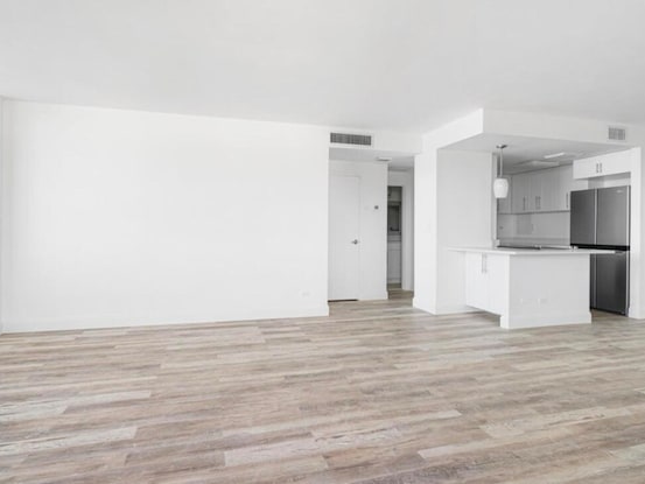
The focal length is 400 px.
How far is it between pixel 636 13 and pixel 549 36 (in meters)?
0.53

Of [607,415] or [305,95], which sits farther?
[305,95]

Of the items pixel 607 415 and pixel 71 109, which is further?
pixel 71 109

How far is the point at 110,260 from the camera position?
16.8 ft

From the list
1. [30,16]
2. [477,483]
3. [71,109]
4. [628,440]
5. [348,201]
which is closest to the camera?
[477,483]

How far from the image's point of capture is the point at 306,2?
103 inches

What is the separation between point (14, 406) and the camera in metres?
2.78

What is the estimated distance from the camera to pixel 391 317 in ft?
18.7

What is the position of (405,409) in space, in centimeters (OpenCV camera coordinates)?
(55, 111, 265)

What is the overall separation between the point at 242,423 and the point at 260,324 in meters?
2.76

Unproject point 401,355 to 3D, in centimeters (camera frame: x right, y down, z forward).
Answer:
(77, 109, 388)

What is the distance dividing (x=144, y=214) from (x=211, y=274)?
1.14 metres

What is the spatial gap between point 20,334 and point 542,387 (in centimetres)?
545

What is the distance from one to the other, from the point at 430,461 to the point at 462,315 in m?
4.03

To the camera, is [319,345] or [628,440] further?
[319,345]

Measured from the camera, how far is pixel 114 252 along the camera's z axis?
515 cm

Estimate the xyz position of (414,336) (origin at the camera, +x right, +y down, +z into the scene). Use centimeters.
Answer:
(106, 108, 461)

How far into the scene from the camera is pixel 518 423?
2.44m

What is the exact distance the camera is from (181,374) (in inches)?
133

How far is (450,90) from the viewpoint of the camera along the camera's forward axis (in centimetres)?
423

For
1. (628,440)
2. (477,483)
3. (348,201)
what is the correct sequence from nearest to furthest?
(477,483)
(628,440)
(348,201)

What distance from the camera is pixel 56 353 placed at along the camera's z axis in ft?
13.1

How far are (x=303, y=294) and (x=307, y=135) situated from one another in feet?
7.36
